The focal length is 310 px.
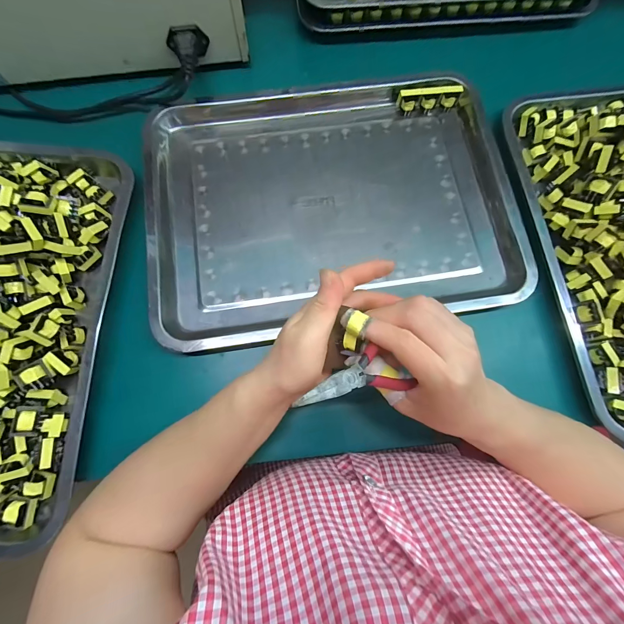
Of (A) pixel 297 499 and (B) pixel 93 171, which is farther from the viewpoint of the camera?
(B) pixel 93 171

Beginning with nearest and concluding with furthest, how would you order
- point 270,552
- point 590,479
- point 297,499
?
point 270,552
point 297,499
point 590,479

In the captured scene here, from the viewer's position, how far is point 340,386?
0.649 ft

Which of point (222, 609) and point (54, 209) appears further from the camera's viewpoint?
point (54, 209)

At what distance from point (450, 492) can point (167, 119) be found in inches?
18.18

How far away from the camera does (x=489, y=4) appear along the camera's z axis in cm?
40.1

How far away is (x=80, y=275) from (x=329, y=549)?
0.337 metres

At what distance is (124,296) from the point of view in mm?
315

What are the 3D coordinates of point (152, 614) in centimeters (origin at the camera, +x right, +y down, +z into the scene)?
(-9.5, 18.1, 18.7)

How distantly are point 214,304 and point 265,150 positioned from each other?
193 millimetres

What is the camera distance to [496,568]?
173mm

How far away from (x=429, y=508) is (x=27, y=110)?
0.613 metres

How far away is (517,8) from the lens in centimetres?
40.7

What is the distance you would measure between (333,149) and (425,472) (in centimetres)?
35.5

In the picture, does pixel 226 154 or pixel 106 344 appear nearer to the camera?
pixel 106 344

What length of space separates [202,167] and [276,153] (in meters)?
0.088

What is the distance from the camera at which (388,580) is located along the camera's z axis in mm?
164

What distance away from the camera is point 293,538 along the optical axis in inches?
7.71

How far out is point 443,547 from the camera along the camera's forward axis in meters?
0.189

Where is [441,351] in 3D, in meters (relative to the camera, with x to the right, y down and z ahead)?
(0.085, 0.026, 0.204)

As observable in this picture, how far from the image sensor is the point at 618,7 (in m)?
0.475

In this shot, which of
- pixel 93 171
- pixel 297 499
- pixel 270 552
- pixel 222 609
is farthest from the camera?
pixel 93 171

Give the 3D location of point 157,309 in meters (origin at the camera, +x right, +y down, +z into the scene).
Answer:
(-0.152, -0.002, 0.309)
